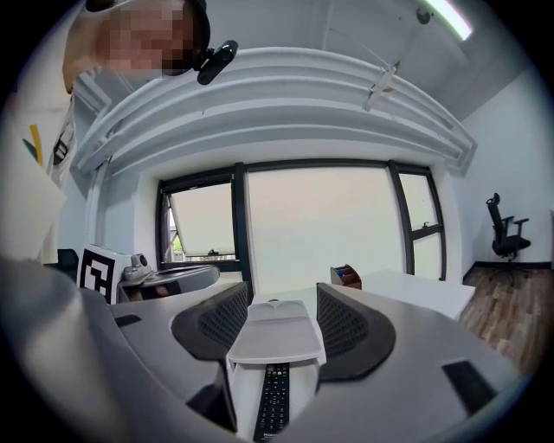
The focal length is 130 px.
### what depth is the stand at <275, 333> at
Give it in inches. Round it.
About 11 in.

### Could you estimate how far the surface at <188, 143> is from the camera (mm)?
It's about 879 mm away.

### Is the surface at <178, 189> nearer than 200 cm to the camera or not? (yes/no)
yes

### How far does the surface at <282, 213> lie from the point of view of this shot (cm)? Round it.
Maybe 114 cm.

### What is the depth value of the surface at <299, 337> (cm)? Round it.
Approximately 24 cm.

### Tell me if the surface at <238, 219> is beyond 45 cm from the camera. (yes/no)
yes

